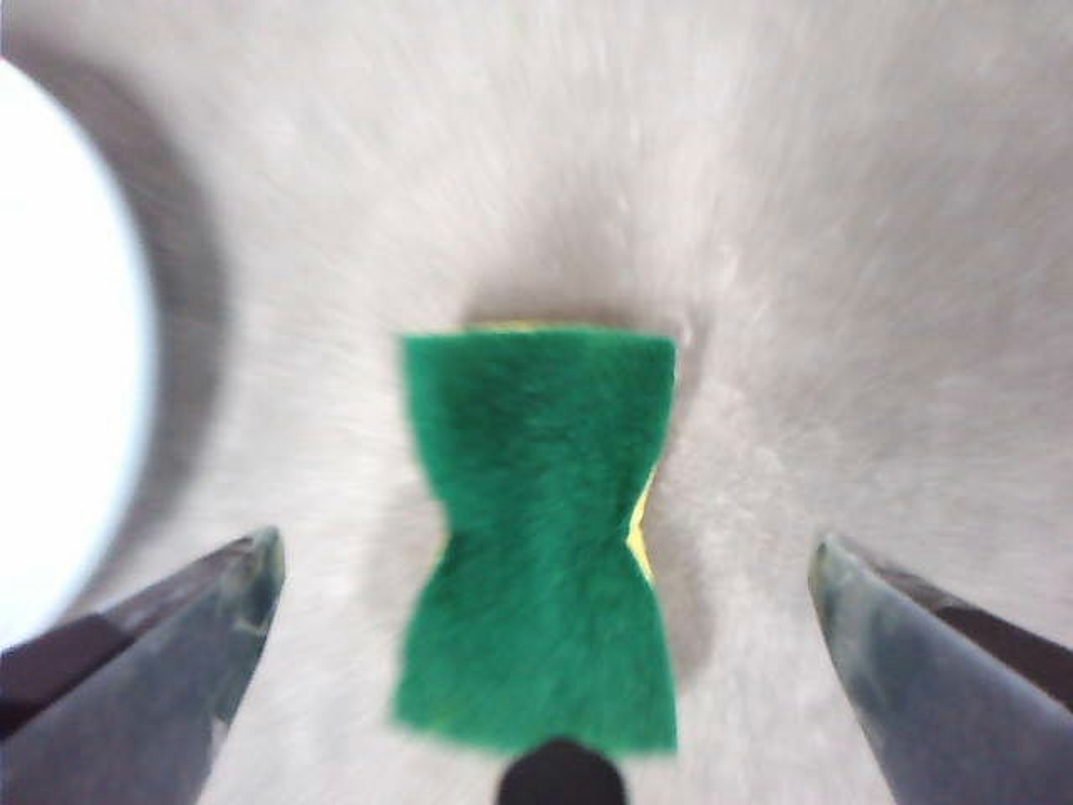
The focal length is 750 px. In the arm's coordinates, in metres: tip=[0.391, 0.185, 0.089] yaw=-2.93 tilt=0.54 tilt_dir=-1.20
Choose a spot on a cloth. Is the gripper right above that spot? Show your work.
Cloth: pixel (539, 539)
Spot straight below the gripper: (564, 542)
Error right in the image ≈ -0.006 m
Error up in the image ≈ 0.000 m
Image right, in the arm's axes = (cos(yaw), sin(yaw)) = (cos(-2.93), sin(-2.93)) = (-0.978, -0.210)
Image up, in the arm's axes = (-sin(yaw), cos(yaw)) = (0.210, -0.978)
Move = error right · image right + error up · image up = -0.006 · (-0.978, -0.210) + 0.000 · (0.210, -0.978) = (0.006, 0.001) m
New position = tip + move = (0.391, 0.185) + (0.006, 0.001) = (0.397, 0.186) m
Length of the move = √(0.006² + 0.001²) = 0.006 m
Lined up (within 0.02 m)? 0.006 < 0.02, so yes
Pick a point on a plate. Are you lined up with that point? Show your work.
Plate: pixel (57, 351)
Spot straight below the gripper: (564, 542)
Error right in the image ≈ -0.148 m
Error up in the image ≈ 0.052 m
Image right, in the arm's axes = (cos(yaw), sin(yaw)) = (cos(-2.93), sin(-2.93)) = (-0.978, -0.210)
Image up, in the arm's axes = (-sin(yaw), cos(yaw)) = (0.210, -0.978)
Move = error right · image right + error up · image up = -0.148 · (-0.978, -0.210) + 0.052 · (0.210, -0.978) = (0.156, -0.020) m
New position = tip + move = (0.391, 0.185) + (0.156, -0.020) = (0.547, 0.165) m
Length of the move = √(0.156² + (-0.020)²) = 0.157 m
Lined up (within 0.02 m)? 0.157 ≥ 0.02, so no
